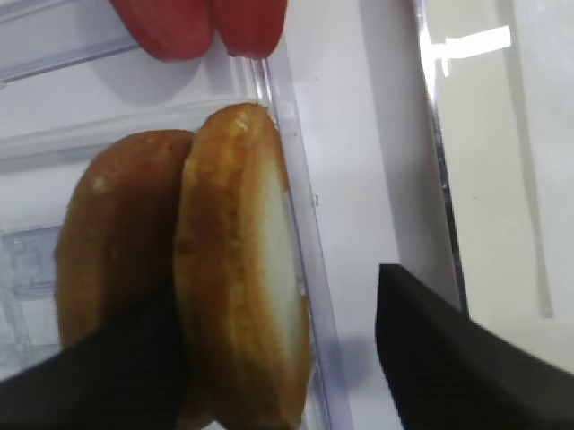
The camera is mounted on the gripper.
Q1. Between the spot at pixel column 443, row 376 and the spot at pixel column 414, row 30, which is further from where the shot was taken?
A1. spot at pixel column 414, row 30

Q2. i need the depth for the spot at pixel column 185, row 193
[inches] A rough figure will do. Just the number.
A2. 4

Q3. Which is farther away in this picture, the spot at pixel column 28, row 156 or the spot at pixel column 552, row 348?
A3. spot at pixel column 28, row 156

